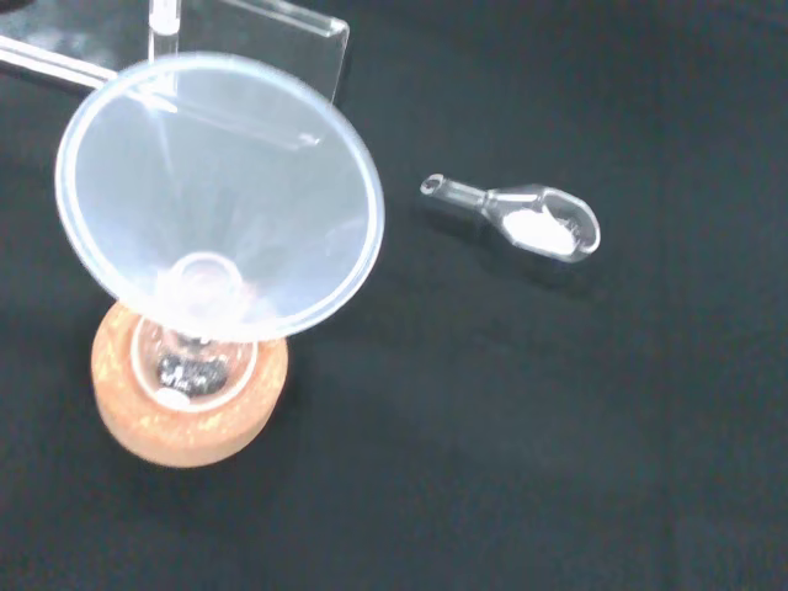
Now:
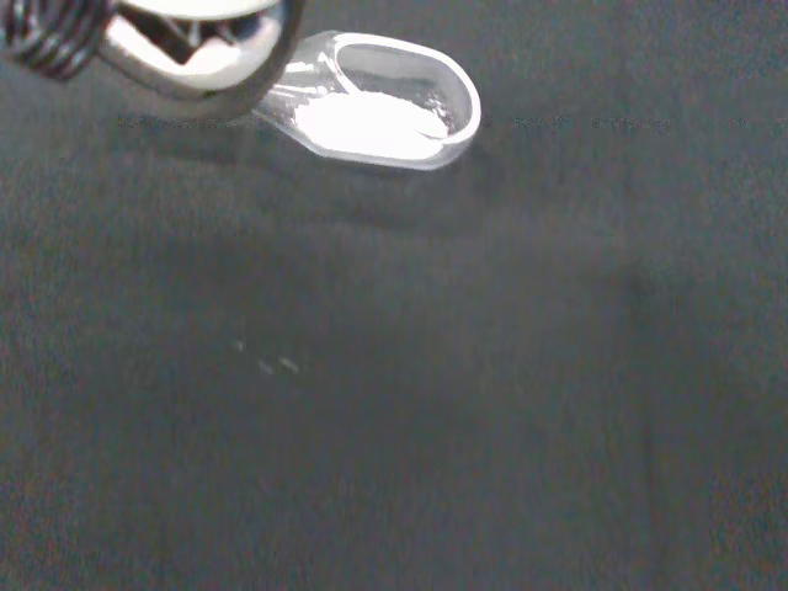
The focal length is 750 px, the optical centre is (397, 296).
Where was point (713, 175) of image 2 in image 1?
[700, 287]
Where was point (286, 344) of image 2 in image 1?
[503, 339]
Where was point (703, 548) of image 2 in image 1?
[690, 462]
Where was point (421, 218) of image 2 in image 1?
[563, 285]
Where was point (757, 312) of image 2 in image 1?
[717, 358]
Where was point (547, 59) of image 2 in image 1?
[621, 210]
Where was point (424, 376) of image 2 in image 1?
[567, 365]
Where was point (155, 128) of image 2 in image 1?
[431, 216]
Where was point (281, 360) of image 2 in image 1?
[501, 346]
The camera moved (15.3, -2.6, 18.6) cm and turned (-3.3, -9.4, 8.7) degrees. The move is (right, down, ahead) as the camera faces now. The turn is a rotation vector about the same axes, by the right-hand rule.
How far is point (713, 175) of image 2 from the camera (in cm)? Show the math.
Match in image 1: (700, 287)
Lens distortion: small
Without the rotation = (700, 287) rotated by (3.3, 9.4, -8.7) degrees = (847, 181)
Disparity in x = 847 − 713 = 134 px
Pixels from centre = 847 − 397 = 450 px
Depth = (focal length × move right − pixels from centre × move ahead) / disparity = (750 × 15.3 − 450 × 18.6) / 134 = (11475 − 8370) / 134 = 3105 / 134 = 23.2 cm
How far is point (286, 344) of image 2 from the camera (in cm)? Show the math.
Match in image 1: (503, 339)
Lens distortion: small
Without the rotation = (503, 339) rotated by (3.3, 9.4, -8.7) degrees = (634, 270)
Disparity in x = 634 − 286 = 348 px
Pixels from centre = 634 − 397 = 237 px
Depth = (focal length × move right − pixels from centre × move ahead) / disparity = (750 × 15.3 − 237 × 18.6) / 348 = (11475 − 4408.2) / 348 = 7066.8 / 348 = 20.3 cm
